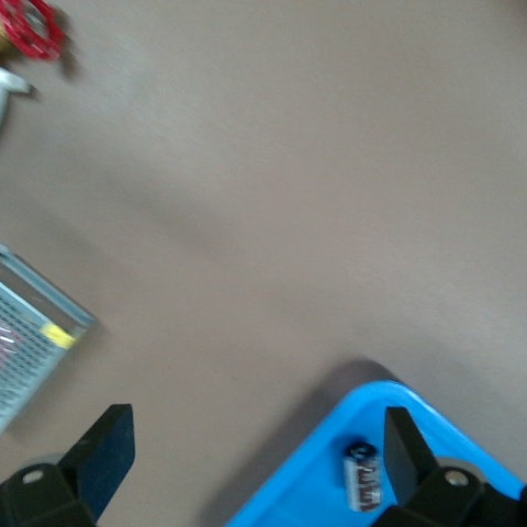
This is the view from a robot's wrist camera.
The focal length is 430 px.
Q: Lining up with the dark cylindrical capacitor — what's the left/right and up/down move for the gripper in metres? Just the number. Count right and down as positive.
A: 0.072, 0.107
Q: Question for the scene: gripper goes 0.4 m ahead in its facing direction — is the dark cylindrical capacitor still beyond it?
A: Nope.
